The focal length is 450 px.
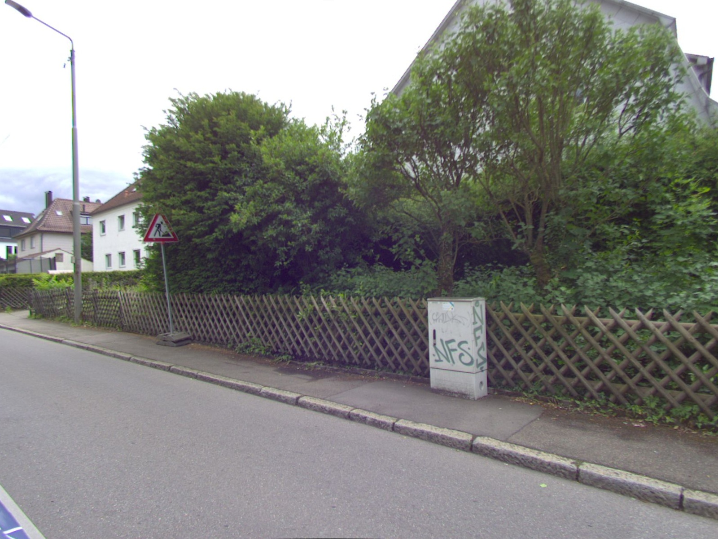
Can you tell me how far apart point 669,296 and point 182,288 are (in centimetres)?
882

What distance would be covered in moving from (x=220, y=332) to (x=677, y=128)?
307 inches

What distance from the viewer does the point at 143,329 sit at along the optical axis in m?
10.9

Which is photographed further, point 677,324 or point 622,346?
point 622,346

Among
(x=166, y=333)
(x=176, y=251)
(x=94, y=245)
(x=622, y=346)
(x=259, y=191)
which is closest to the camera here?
(x=622, y=346)

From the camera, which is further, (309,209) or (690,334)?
(309,209)

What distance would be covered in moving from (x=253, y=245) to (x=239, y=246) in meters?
0.35

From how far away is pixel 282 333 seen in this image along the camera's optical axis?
299 inches

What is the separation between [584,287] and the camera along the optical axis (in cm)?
600

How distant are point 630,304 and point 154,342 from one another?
890 cm

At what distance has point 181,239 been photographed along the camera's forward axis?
915 cm

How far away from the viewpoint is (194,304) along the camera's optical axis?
9.34m

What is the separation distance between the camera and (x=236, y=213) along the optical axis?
8154 mm

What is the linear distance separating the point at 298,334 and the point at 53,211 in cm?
5564

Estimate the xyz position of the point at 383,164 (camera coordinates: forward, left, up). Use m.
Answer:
(6.35, -0.33, 1.44)

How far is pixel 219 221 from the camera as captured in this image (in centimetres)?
861

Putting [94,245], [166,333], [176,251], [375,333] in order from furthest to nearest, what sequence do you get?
[94,245], [166,333], [176,251], [375,333]

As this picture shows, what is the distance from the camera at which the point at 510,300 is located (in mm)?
6471

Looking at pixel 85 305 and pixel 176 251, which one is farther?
pixel 85 305

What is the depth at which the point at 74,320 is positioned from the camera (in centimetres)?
1335

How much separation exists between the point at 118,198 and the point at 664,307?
40.9 meters

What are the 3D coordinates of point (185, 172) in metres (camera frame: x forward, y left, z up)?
(8.92, 3.54, 1.93)

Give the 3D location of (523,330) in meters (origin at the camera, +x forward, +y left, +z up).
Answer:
(5.40, -1.92, -0.70)
